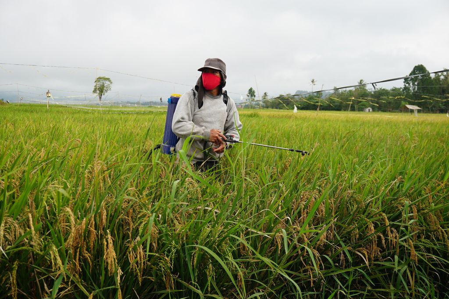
**So how far away from us is the sprayer wand near (232, 140) in this picture, in metres? Return JSON.**
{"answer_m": 2.44}

**6 metres — is the person wearing face mask near (206, 116) closer than that to the camera? Return JSON.**
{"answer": true}

**For the log: distance between the ripening rice grain head near (109, 254) and the sprayer wand near (232, 140), in metres? Return JSON.**
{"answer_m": 1.29}

